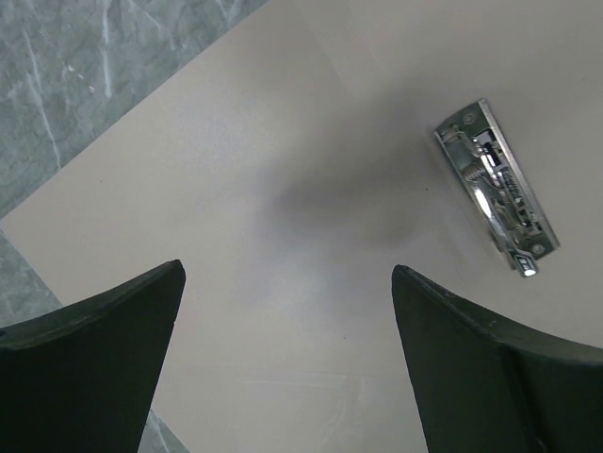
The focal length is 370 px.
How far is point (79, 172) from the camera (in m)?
0.228
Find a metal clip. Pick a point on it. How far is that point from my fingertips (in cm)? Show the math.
Where the fingertips would meet: at (285, 272), depth ≈ 14.9 cm
Metal clip: at (472, 141), depth ≈ 20.3 cm
Forward = object depth − fingertip depth = 20.3 − 14.9 = 5.4 cm
Right of the fingertips ≈ 10.1 cm
Down from the fingertips ≈ -6.6 cm
Distance = √(forward² + right² + down²) = √(5.4² + 10.1² + (-6.6)²) = 13.2 cm
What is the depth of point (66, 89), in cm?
21.6
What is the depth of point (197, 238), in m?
0.233
